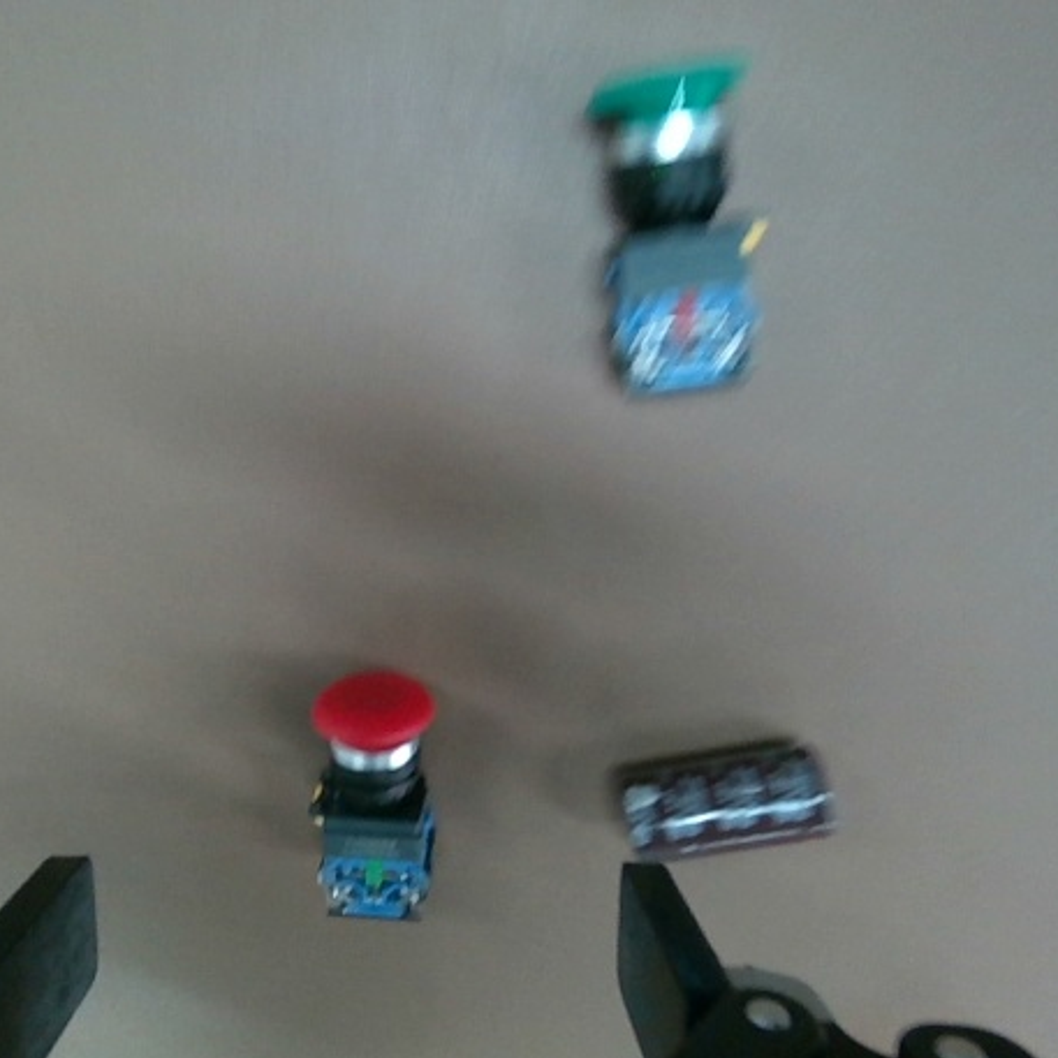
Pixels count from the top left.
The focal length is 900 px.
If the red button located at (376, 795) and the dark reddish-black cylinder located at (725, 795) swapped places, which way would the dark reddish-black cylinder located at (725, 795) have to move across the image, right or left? left
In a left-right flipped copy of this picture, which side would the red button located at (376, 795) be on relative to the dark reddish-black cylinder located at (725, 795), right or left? right
